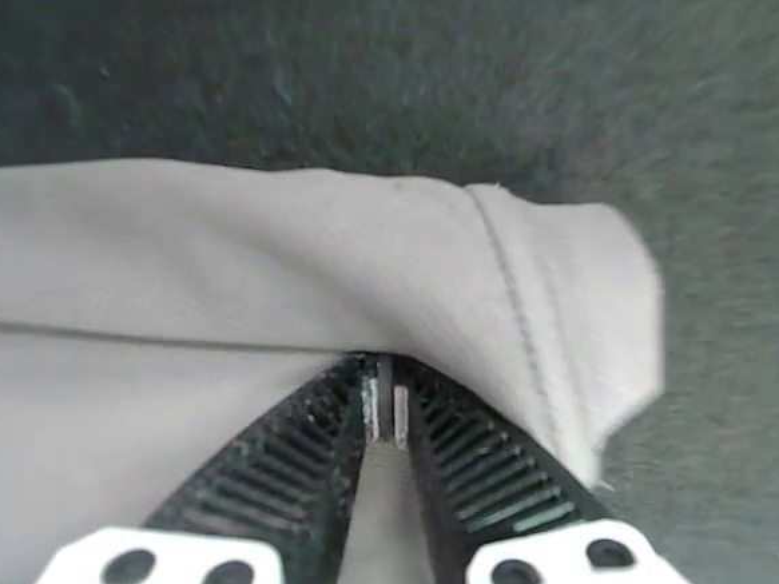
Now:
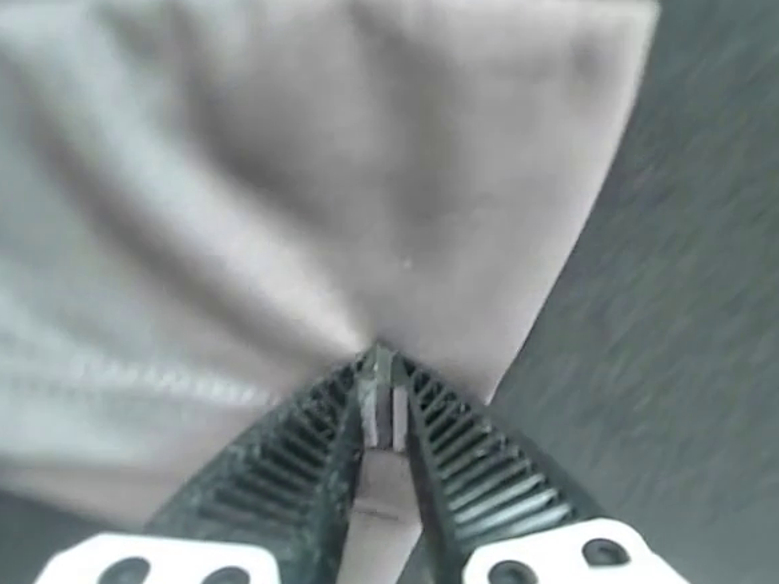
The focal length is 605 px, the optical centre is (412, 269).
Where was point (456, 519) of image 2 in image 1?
moved
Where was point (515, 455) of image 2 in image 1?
on the gripper
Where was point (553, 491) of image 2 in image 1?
on the gripper
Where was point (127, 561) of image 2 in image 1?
on the gripper
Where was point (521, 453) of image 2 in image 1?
on the gripper
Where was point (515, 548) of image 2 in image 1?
on the gripper
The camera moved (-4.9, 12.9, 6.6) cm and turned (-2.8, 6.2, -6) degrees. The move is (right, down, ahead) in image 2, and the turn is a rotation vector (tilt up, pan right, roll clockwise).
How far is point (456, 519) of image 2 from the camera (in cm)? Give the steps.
Same point in image 1: it moved, so can't triangulate
Depth ≈ 8.7 cm
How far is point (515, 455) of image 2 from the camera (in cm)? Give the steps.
Same point in image 1: it moves with the camera, so can't triangulate
Depth ≈ 9.6 cm
